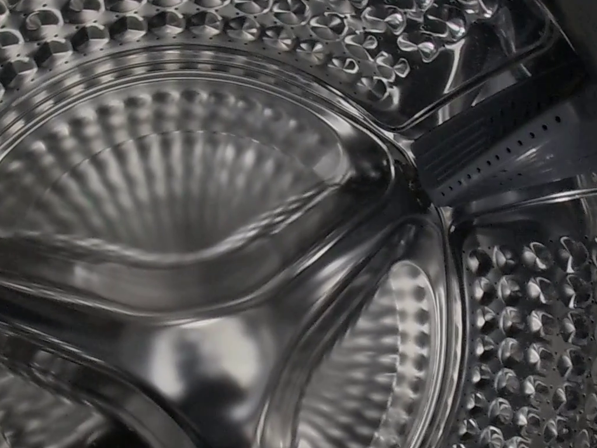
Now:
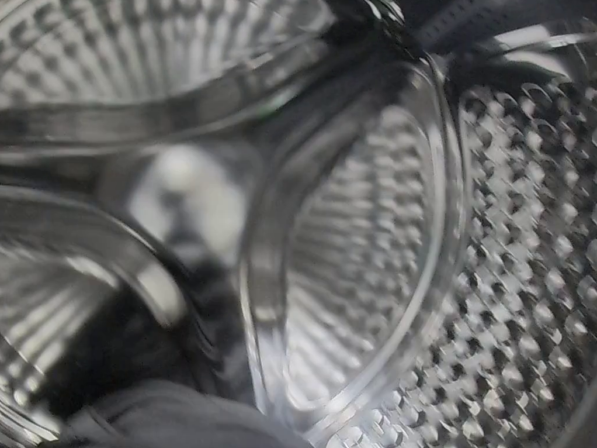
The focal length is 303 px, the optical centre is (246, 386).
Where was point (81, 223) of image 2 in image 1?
[101, 375]
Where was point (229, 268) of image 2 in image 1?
[242, 430]
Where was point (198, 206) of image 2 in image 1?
[217, 371]
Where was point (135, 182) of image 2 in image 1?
[158, 344]
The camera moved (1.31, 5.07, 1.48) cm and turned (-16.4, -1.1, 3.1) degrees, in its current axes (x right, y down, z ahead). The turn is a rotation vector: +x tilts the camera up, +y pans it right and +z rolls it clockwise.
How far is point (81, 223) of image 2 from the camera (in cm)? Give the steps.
Match in image 1: (101, 375)
Lens distortion: too large to triangulate
Estimated depth ≈ 16.9 cm
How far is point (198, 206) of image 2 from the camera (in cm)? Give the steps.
Match in image 1: (217, 371)
Lens distortion: too large to triangulate
Estimated depth ≈ 17.8 cm
